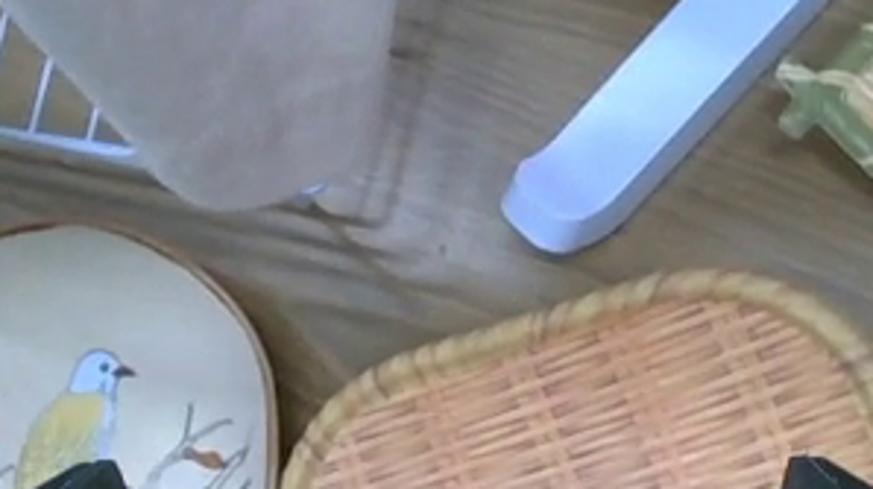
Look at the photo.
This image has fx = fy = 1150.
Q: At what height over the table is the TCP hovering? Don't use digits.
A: Twenty-one centimetres
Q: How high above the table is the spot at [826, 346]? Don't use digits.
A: Two centimetres
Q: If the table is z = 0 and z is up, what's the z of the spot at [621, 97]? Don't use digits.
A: Two centimetres
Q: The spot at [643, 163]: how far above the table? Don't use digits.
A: Two centimetres
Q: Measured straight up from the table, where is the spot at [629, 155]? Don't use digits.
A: Two centimetres
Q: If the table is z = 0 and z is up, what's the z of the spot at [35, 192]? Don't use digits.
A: Zero centimetres
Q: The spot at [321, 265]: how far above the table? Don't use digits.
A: Zero centimetres
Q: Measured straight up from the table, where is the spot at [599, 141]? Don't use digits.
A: Two centimetres
